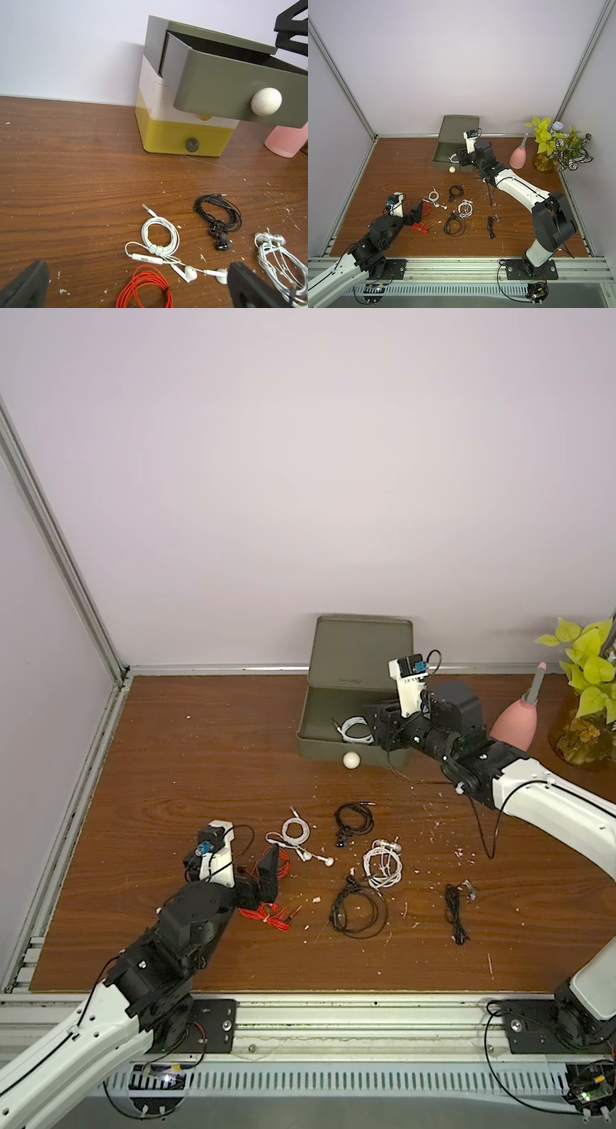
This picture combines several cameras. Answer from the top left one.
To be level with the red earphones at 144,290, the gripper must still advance 5.1 cm.
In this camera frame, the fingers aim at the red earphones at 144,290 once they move down.
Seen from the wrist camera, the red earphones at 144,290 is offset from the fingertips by 0.3 cm right.
